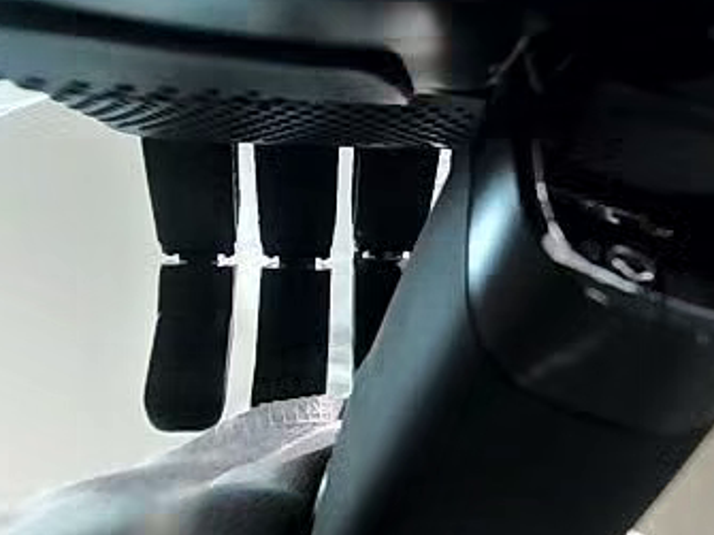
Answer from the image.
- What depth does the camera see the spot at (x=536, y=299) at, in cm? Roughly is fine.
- About 7 cm
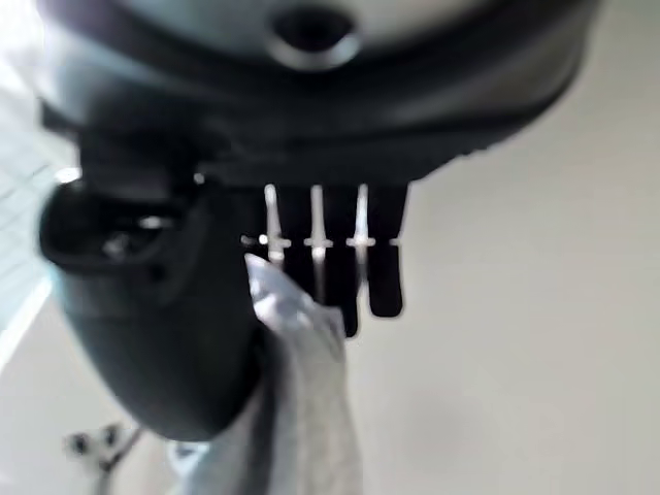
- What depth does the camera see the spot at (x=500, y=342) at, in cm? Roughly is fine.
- About 54 cm
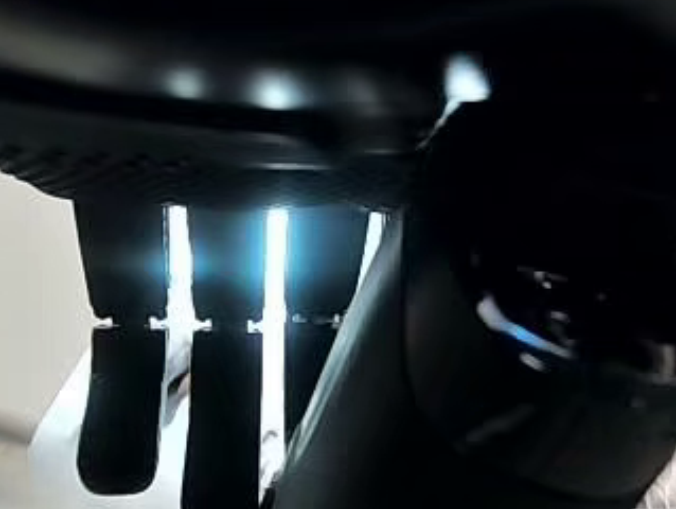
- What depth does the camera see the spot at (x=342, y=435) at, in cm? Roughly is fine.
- About 8 cm
